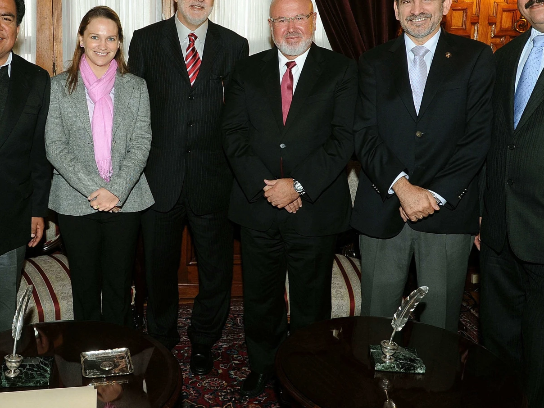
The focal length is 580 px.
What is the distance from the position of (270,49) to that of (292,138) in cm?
50

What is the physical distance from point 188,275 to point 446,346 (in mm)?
2170

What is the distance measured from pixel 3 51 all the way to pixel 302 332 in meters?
1.70

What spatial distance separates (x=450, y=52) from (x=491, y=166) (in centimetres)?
52

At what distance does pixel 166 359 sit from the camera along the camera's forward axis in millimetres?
2021

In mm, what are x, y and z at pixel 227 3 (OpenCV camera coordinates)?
(-307, -1370, 3852)

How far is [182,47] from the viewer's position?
291cm

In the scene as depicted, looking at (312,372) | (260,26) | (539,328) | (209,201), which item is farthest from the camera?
(260,26)

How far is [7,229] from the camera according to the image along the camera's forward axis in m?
2.39

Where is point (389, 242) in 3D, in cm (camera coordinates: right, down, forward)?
(52, 17, 272)

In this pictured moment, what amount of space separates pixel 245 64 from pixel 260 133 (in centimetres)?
38

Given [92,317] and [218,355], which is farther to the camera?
[218,355]

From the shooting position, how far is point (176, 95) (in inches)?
113

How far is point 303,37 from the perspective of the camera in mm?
2741

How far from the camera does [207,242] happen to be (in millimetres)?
3065

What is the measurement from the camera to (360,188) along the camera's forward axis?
275 centimetres

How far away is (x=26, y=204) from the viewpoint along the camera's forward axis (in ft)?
8.15

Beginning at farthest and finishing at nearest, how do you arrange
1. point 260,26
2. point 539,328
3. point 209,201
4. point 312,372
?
point 260,26 > point 209,201 > point 539,328 > point 312,372

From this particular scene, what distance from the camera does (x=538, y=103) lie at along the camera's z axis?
232cm

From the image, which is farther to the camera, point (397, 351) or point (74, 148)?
point (74, 148)

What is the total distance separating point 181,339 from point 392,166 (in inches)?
66.5

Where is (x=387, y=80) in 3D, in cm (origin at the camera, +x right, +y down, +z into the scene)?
(51, -56, 264)
